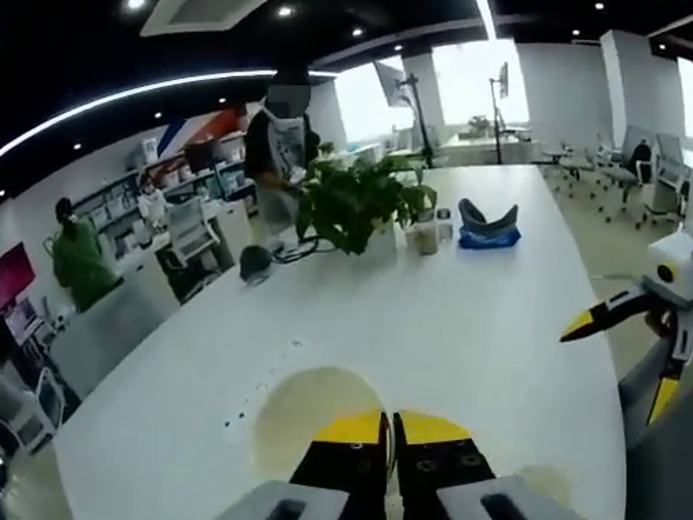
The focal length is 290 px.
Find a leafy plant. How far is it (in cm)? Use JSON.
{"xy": [348, 204], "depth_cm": 67.4}
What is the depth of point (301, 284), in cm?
80.5
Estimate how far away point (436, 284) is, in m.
0.68
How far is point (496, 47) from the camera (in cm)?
395.3
